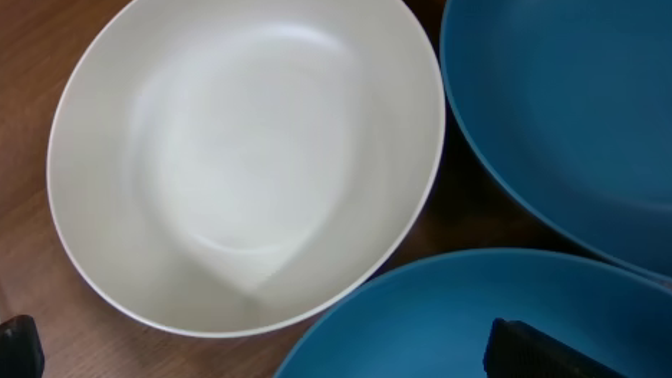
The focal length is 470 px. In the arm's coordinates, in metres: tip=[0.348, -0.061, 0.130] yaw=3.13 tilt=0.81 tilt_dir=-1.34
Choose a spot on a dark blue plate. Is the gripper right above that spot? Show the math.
Dark blue plate: pixel (381, 371)
Going straight down, the gripper lands at: (339, 340)
Error right in the image ≈ 0.014 m
Error up in the image ≈ -0.013 m
Image right, in the arm's axes = (cos(yaw), sin(yaw)) = (cos(3.13), sin(3.13)) = (-1.000, 0.012)
Image up, in the arm's axes = (-sin(yaw), cos(yaw)) = (-0.012, -1.000)
Move = error right · image right + error up · image up = 0.014 · (-1.000, 0.012) + (-0.013) · (-0.012, -1.000) = (-0.014, 0.013) m
Target = tip + move = (0.348, -0.061) + (-0.014, 0.013) = (0.334, -0.048) m
Length of the move = √((-0.014)² + 0.013²) = 0.019 m
Lined up (within 0.02 m)? 0.019 < 0.02, so yes
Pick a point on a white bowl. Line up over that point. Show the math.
White bowl: pixel (249, 122)
Going straight down, the gripper lands at: (339, 340)
Error right in the image ≈ -0.053 m
Error up in the image ≈ 0.121 m
Image right, in the arm's axes = (cos(yaw), sin(yaw)) = (cos(3.13), sin(3.13)) = (-1.000, 0.012)
Image up, in the arm's axes = (-sin(yaw), cos(yaw)) = (-0.012, -1.000)
Move = error right · image right + error up · image up = -0.053 · (-1.000, 0.012) + 0.121 · (-0.012, -1.000) = (0.052, -0.122) m
Target = tip + move = (0.348, -0.061) + (0.052, -0.122) = (0.400, -0.183) m
Length of the move = √(0.052² + (-0.122)²) = 0.133 m
Lined up to begin with (within 0.02 m)? 0.133 ≥ 0.02, so no
